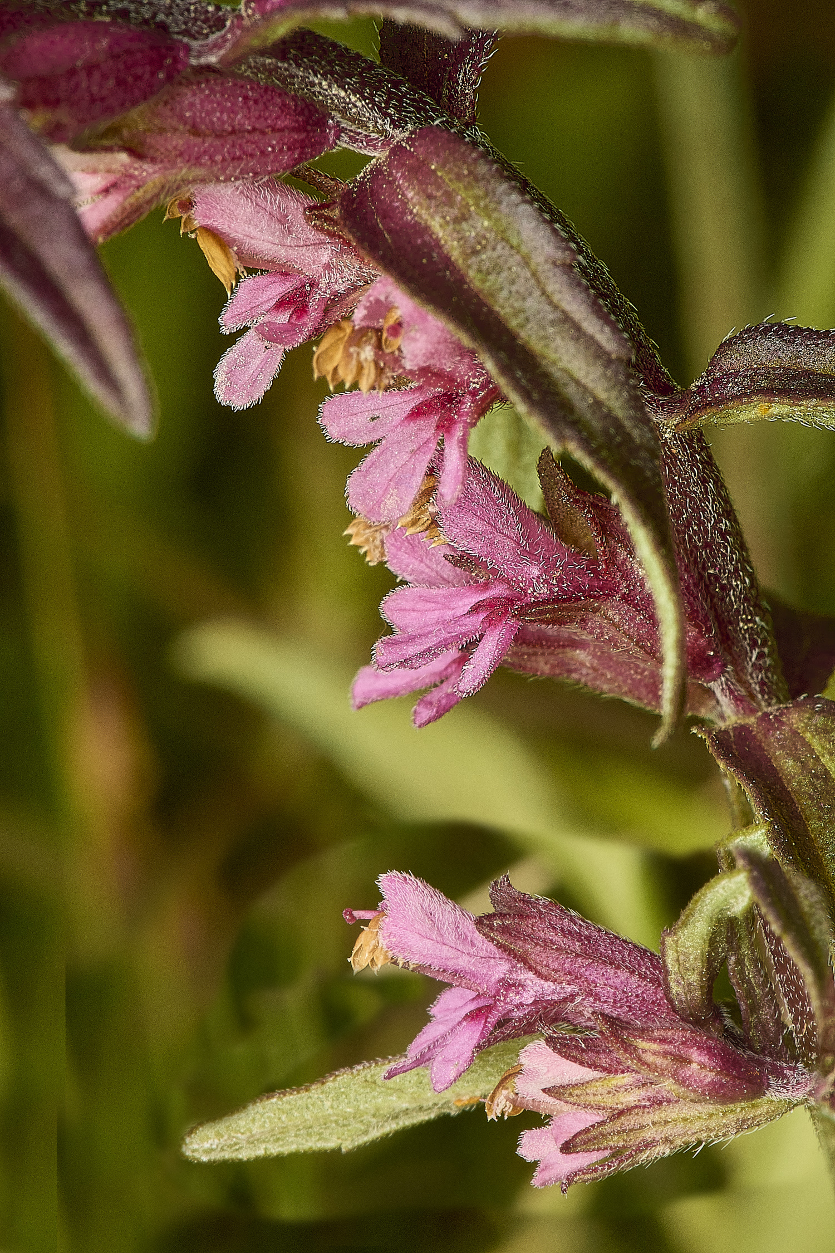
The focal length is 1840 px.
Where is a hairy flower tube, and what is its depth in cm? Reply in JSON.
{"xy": [582, 1026], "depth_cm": 4.6}
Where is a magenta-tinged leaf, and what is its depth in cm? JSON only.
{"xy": [522, 323], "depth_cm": 3.7}
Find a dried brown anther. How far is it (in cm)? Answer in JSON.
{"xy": [207, 242], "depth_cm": 4.2}
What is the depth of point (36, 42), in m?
0.036
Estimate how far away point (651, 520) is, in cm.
3.5
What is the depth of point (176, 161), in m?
0.039
